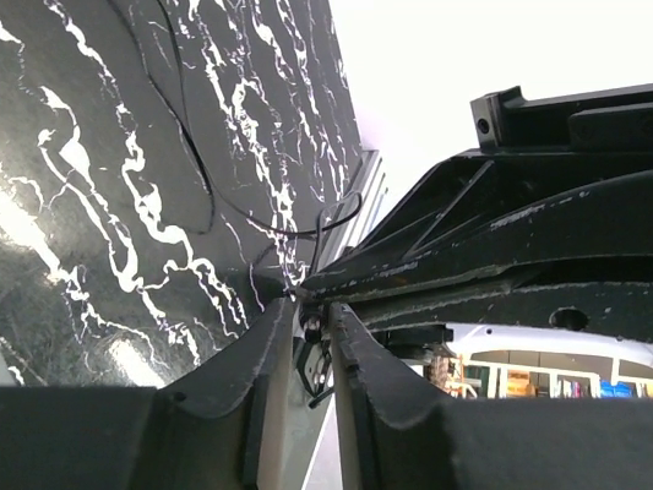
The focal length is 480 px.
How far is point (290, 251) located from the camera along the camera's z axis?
486 millimetres

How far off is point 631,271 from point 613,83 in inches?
23.73

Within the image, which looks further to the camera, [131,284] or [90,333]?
[131,284]

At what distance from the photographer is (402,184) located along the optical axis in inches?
32.35

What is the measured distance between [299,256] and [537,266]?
1.251 ft

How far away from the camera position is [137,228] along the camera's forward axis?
0.291m

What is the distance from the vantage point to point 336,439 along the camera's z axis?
1.988 feet

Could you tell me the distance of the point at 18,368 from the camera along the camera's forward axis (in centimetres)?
22.2

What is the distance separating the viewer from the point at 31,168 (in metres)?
0.227

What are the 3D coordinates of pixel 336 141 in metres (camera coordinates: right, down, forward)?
(0.012, -0.129, 0.599)

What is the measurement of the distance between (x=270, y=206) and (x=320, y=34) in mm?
234

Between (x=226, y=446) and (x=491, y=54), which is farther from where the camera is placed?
(x=491, y=54)

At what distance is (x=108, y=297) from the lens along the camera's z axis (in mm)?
271

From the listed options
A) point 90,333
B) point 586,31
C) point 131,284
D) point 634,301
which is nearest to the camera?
point 634,301

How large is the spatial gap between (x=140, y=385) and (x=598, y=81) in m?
0.635

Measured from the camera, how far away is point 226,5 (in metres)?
0.375

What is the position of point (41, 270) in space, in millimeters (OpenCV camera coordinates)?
(-141, 12, 232)

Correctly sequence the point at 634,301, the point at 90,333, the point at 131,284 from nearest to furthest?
the point at 634,301
the point at 90,333
the point at 131,284

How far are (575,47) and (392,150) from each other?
0.932 feet

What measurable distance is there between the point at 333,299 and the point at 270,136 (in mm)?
318

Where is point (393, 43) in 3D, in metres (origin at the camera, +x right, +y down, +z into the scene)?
(0.090, -0.271, 0.645)

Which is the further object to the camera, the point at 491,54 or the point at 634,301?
the point at 491,54

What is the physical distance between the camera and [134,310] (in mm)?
290
